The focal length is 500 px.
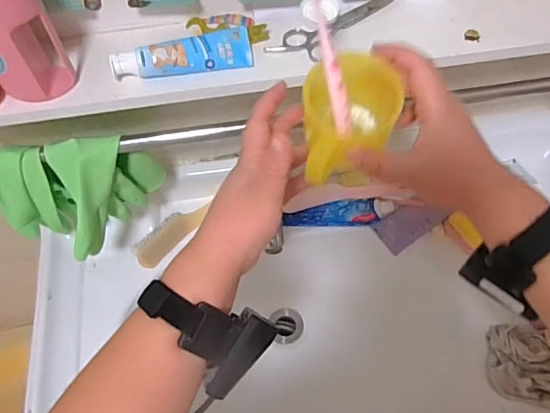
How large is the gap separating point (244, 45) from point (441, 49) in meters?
0.196

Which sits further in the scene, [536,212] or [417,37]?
[417,37]

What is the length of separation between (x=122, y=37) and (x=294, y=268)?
45.6cm

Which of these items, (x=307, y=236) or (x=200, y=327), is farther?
(x=307, y=236)

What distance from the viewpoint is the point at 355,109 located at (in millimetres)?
428

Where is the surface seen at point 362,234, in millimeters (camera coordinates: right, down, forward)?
(139, 44, 792)

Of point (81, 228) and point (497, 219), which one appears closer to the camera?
point (497, 219)

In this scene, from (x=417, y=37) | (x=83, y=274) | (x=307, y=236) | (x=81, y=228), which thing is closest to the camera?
(x=417, y=37)

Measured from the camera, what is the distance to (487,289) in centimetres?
40.7

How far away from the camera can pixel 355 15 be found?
0.514 metres

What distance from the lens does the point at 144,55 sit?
0.466 metres

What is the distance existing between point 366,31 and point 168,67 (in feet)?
0.661

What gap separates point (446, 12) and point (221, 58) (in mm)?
244

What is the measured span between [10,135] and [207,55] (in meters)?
0.333

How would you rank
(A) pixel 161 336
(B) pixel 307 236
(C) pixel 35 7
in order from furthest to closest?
(B) pixel 307 236, (C) pixel 35 7, (A) pixel 161 336

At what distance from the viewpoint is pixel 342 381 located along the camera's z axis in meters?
0.797

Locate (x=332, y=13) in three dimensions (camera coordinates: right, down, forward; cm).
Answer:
(6.1, -20.1, 52.2)

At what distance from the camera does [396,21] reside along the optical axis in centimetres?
51.2

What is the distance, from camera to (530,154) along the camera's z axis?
77.4 centimetres

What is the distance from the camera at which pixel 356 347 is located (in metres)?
0.797

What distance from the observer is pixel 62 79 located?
0.478 metres

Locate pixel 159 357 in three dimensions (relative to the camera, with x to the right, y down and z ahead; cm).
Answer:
(-7.8, 10.2, 33.6)

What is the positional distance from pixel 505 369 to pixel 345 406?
0.865ft
